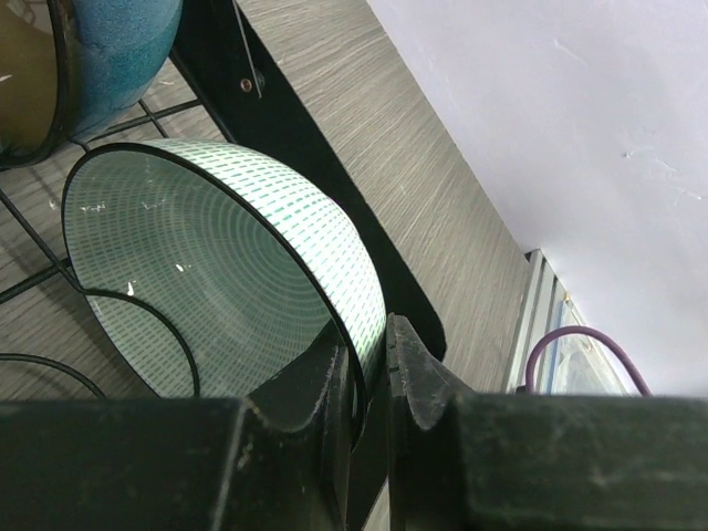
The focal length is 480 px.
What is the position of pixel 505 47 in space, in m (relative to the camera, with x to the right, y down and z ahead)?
(0.147, -0.212, 0.457)

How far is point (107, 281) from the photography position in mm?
169

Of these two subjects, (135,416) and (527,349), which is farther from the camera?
(527,349)

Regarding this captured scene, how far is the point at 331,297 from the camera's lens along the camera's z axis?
0.354 feet

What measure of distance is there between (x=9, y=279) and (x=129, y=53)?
0.310 feet

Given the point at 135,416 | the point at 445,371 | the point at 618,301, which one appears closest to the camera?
the point at 135,416

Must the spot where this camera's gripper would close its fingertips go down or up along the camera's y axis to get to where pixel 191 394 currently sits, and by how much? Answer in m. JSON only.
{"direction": "down", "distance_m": 0.031}

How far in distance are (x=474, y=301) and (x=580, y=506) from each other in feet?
1.298

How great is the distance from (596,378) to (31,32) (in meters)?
0.607

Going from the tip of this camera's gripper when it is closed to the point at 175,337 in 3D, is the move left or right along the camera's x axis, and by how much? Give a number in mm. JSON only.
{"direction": "left", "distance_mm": 71}

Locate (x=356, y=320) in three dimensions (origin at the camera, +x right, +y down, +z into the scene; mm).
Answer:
(1, 13, 113)

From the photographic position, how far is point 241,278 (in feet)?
0.561

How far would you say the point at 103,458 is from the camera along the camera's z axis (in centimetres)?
3.2

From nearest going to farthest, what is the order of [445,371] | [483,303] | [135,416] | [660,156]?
[135,416], [445,371], [483,303], [660,156]

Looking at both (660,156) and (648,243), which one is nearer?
(660,156)

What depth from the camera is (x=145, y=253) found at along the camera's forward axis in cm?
16.7

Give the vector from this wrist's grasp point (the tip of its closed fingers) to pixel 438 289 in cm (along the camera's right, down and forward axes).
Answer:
(6.3, 0.0, 22.8)

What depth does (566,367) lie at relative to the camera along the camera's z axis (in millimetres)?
507

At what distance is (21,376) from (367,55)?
0.362 metres

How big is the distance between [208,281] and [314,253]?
0.079 meters

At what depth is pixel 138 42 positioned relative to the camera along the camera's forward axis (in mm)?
131

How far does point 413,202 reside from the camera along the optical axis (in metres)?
0.393

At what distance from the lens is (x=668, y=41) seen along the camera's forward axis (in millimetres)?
405

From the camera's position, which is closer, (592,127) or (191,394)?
(191,394)

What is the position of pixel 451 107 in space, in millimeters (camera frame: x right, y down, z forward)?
(105, -168, 505)

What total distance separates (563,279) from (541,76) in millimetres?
249

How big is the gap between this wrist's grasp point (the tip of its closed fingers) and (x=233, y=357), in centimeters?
6.0
